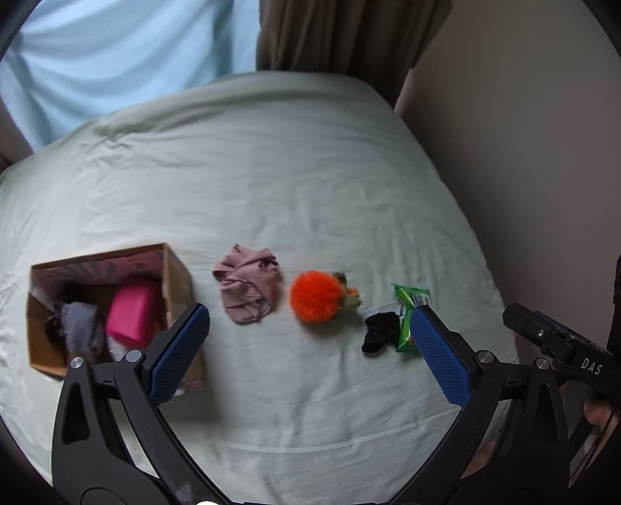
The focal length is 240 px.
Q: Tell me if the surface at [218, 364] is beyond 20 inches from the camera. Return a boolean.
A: false
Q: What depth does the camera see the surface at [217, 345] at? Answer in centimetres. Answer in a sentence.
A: The surface at [217, 345] is at a depth of 28.1 centimetres.
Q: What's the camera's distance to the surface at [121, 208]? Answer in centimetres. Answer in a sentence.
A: From the lens, the surface at [121, 208] is about 35.0 centimetres away.
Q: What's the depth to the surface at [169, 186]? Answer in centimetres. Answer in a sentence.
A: The range from the camera to the surface at [169, 186] is 38.5 centimetres.
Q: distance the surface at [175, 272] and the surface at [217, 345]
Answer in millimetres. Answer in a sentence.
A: The real-world distance between the surface at [175, 272] and the surface at [217, 345] is approximately 112 millimetres.
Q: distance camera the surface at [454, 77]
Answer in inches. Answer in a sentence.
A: Relative to the camera, the surface at [454, 77] sits at a depth of 19.0 inches.
